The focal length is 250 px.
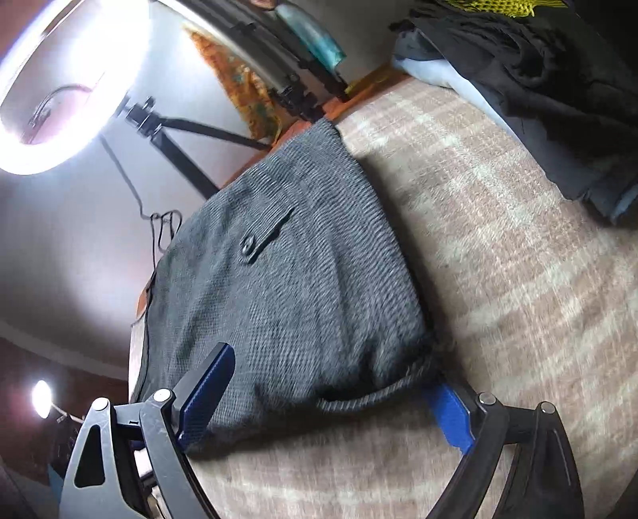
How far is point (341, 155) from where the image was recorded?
146 mm

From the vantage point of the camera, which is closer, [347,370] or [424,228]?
[347,370]

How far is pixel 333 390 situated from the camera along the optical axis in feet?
0.328

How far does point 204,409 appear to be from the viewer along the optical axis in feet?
0.250

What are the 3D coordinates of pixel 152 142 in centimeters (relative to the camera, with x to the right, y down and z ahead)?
(-19.9, -15.9, 21.7)

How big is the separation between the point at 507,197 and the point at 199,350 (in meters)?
0.239

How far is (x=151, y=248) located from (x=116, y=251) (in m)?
0.099

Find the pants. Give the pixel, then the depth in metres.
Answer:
(287, 288), 0.138 metres

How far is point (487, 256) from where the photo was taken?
10.0 centimetres

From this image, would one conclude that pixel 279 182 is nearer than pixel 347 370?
No

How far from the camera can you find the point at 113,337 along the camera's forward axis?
74.9cm

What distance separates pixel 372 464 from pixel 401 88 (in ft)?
0.977

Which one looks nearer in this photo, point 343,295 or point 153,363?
point 343,295

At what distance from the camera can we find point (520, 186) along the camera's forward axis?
0.096m

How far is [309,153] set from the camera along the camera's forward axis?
0.545 feet

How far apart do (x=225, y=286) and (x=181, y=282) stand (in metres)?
0.102

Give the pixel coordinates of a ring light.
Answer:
(52, 100)

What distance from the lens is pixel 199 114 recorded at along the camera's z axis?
26.9 cm

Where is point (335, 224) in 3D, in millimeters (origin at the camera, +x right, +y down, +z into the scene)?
(8, -27, 129)
